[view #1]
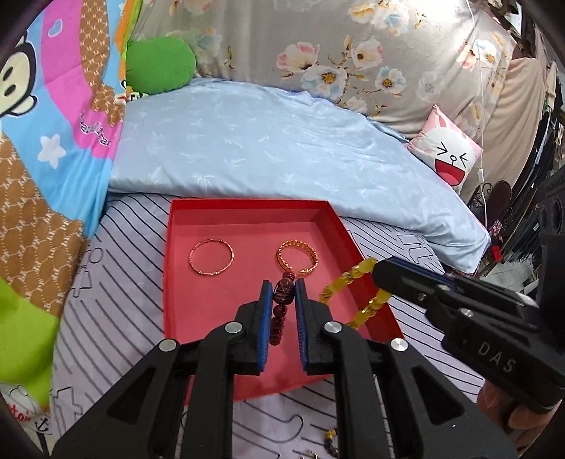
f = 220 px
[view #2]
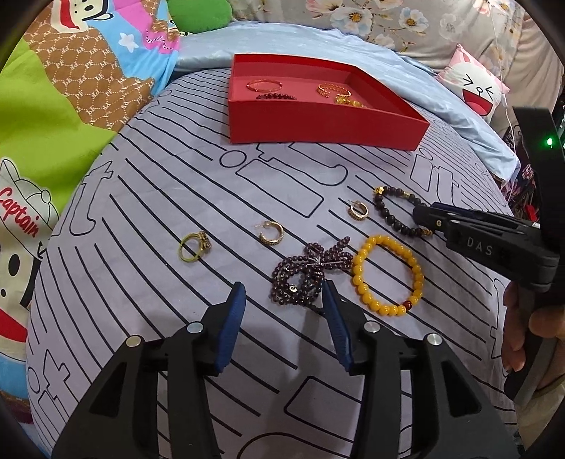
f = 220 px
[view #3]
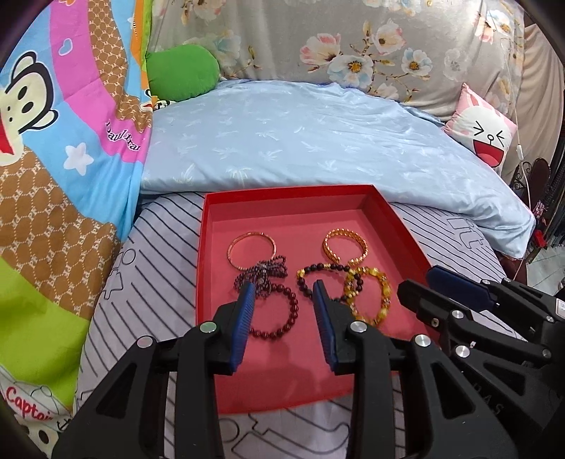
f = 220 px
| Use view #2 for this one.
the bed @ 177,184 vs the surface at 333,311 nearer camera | surface at 333,311 |
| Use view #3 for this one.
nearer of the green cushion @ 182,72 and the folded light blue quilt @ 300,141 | folded light blue quilt |
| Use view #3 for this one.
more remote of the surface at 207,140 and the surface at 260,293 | surface at 207,140 |
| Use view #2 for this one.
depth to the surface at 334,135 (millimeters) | 214 |
